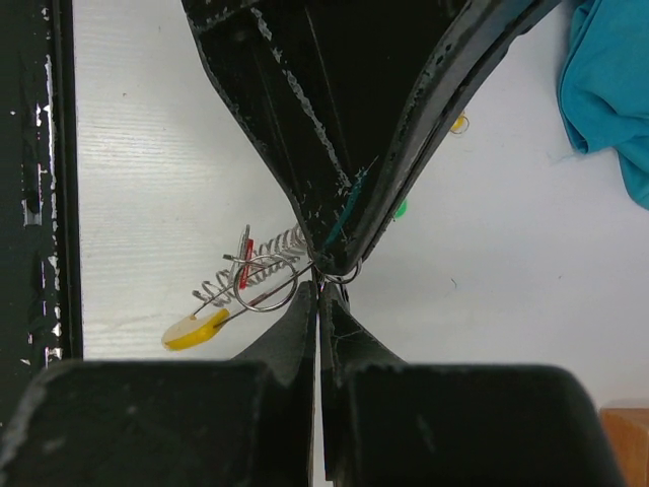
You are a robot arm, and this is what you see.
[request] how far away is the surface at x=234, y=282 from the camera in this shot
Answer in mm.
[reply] 312 millimeters
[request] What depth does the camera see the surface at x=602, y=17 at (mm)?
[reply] 342 millimeters
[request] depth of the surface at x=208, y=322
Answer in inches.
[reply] 12.1 inches
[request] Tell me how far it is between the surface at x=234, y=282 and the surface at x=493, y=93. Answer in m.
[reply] 0.293 meters
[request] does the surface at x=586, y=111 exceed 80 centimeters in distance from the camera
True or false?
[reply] false
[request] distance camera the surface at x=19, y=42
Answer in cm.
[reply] 27.6 centimeters
